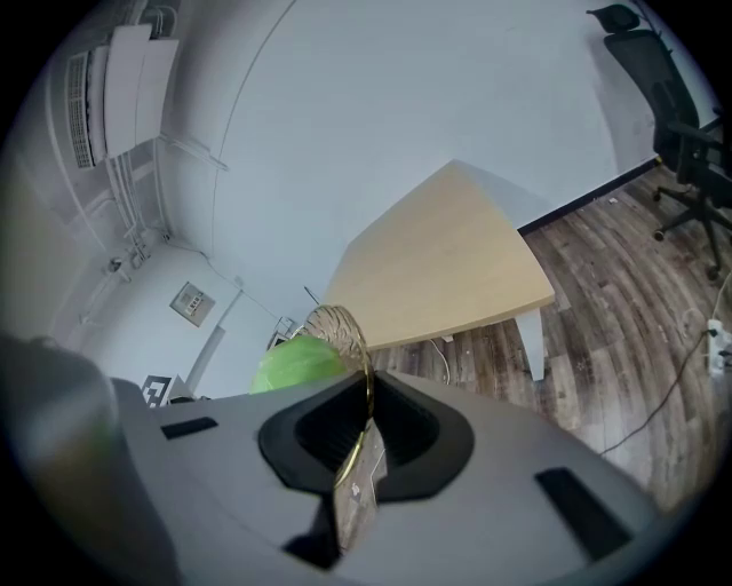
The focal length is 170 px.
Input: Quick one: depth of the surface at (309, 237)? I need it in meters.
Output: 1.449 meters
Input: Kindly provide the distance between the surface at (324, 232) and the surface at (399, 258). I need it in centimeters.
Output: 98.9 centimeters
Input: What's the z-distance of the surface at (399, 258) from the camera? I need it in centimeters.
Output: 59.8 centimeters
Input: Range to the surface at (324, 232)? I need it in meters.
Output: 1.380 meters
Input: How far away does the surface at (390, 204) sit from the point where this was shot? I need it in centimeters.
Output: 108.4 centimeters
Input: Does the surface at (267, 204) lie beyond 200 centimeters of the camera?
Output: No
